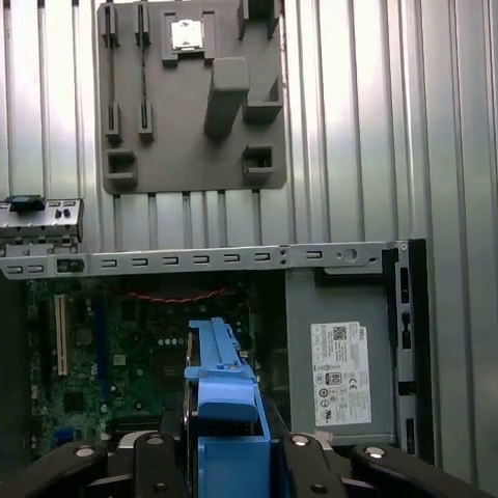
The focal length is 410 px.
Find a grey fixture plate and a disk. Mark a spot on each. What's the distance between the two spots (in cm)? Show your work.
Grey fixture plate: at (191, 93), depth ≈ 46.6 cm
Disk: at (217, 395), depth ≈ 12.1 cm
Difference across the image ≈ 22.5 cm
Depth difference = 46.6 - 12.1 = 34.5 cm
Straight-line distance = √(difference across the image² + depth difference²) = √(22.5² + 34.5²) = 41.2 cm
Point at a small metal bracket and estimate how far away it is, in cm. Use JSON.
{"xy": [27, 223], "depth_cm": 33.6}
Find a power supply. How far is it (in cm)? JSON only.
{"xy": [340, 364], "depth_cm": 31.1}
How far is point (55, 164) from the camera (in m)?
0.472
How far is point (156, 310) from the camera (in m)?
0.453
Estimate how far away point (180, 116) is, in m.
0.466
